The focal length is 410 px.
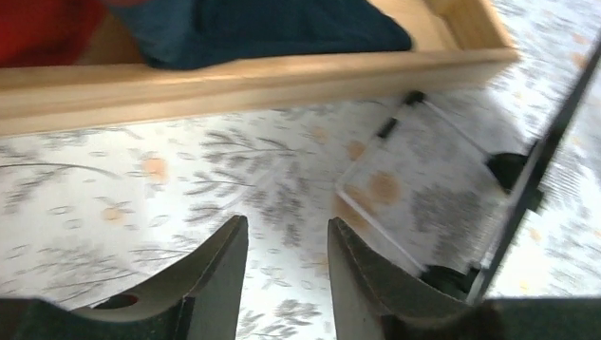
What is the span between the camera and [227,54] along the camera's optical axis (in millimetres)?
268

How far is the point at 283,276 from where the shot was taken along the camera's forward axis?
0.938ft

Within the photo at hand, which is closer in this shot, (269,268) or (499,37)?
(269,268)

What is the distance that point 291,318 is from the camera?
10.90 inches

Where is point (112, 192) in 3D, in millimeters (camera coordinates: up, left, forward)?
(-14, 121, 260)

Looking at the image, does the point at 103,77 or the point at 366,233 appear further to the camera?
the point at 366,233

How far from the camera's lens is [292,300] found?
28.2cm

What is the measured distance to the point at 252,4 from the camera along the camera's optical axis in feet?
0.930

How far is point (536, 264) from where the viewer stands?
0.400 metres

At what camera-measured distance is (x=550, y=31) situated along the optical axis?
60.4 centimetres

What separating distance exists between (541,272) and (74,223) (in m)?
0.408

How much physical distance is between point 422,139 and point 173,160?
0.782 ft

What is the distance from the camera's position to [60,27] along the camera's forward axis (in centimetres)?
25.3

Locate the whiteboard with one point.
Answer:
(554,128)

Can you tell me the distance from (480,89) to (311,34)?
0.252m

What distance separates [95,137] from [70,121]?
0.020m

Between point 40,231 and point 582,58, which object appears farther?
point 582,58

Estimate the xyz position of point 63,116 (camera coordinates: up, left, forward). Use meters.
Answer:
(0.033, 0.144, 0.243)
